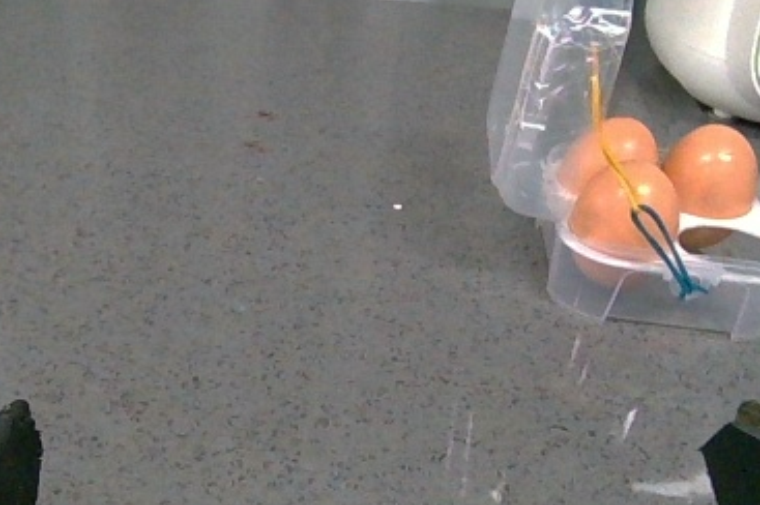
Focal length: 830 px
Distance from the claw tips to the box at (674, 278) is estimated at 259 mm.
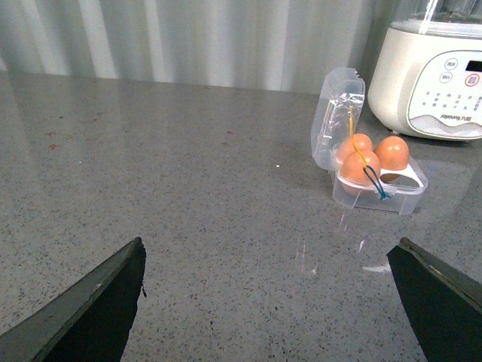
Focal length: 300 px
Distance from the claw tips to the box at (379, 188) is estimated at 259 mm.
